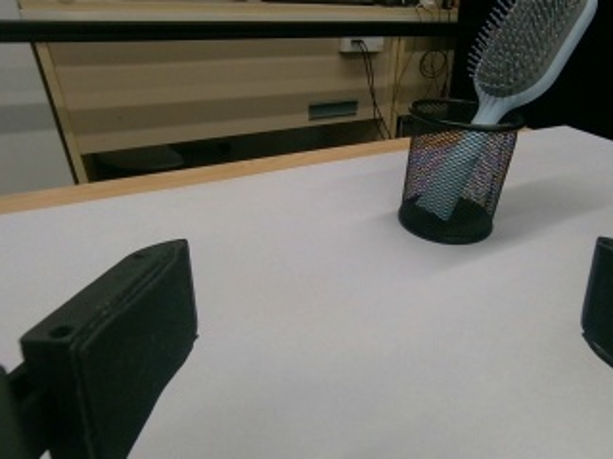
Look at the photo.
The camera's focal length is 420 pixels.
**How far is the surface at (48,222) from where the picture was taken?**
The depth is 0.360 m.

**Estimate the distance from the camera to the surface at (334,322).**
Its depth is about 0.252 m.

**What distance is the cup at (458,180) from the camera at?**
Roughly 0.305 m from the viewpoint.

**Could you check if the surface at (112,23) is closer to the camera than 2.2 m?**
yes

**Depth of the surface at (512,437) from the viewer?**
Roughly 0.183 m from the viewpoint.

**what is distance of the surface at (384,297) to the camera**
Roughly 0.272 m from the viewpoint.

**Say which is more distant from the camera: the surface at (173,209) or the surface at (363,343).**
It would be the surface at (173,209).

